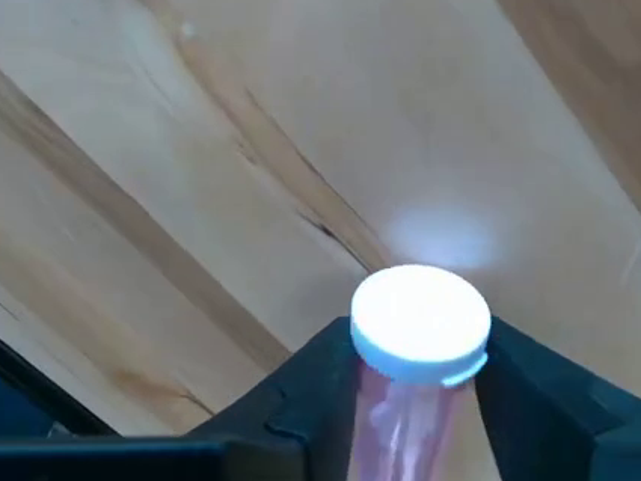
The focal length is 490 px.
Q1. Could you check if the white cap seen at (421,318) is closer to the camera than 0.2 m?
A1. Yes.

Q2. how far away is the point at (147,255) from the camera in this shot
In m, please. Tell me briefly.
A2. In this image, the depth of the point at (147,255) is roughly 0.131 m.

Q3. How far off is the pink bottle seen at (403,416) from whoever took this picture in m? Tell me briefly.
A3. The pink bottle seen at (403,416) has a depth from the camera of 0.091 m.

